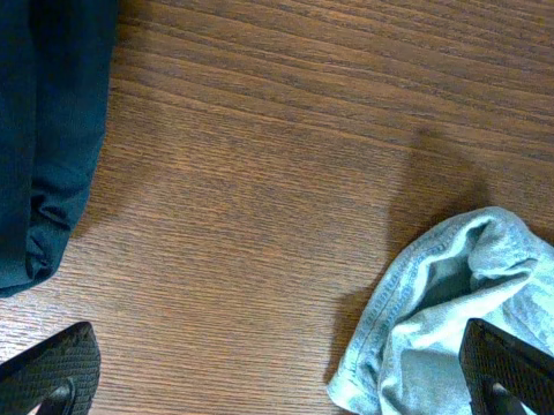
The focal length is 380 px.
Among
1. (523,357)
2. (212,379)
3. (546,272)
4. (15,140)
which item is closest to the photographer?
(523,357)

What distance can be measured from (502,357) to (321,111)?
0.341 feet

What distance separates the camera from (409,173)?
154mm

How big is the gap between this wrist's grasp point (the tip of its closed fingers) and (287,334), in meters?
0.077

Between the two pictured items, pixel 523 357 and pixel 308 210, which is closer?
pixel 523 357

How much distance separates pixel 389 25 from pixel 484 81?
4.4 centimetres

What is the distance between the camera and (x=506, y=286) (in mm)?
141

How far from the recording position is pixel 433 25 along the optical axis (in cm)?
14.2

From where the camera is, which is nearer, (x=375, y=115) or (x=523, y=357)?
(x=523, y=357)

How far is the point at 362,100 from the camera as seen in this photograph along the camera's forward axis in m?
0.148

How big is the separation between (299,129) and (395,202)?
0.165ft

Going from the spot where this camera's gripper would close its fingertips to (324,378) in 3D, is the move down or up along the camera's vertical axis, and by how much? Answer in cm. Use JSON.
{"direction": "down", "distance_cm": 4.6}

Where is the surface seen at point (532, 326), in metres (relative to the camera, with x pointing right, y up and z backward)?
(0.108, -0.051, -0.155)

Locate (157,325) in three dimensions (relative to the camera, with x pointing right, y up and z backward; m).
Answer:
(-0.053, -0.052, -0.166)

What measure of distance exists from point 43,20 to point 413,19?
12.8cm

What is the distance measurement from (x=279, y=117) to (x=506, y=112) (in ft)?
0.303

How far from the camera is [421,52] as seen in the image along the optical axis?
0.144m

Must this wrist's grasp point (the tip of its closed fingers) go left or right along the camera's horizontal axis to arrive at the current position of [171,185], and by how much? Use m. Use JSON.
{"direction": "left", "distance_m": 0.044}

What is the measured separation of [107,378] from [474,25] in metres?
0.216

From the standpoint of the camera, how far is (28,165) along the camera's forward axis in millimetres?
115

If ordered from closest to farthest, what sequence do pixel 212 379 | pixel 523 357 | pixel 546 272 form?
1. pixel 523 357
2. pixel 546 272
3. pixel 212 379

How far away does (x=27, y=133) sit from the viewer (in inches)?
4.42

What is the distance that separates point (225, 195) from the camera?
0.506 ft

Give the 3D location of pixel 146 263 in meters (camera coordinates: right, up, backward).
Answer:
(-0.055, -0.024, -0.160)

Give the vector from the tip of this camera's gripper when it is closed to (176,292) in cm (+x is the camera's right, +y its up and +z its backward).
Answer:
(-4.5, -0.3, -6.8)

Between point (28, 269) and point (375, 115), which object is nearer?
point (28, 269)

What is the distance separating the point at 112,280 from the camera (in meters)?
0.161
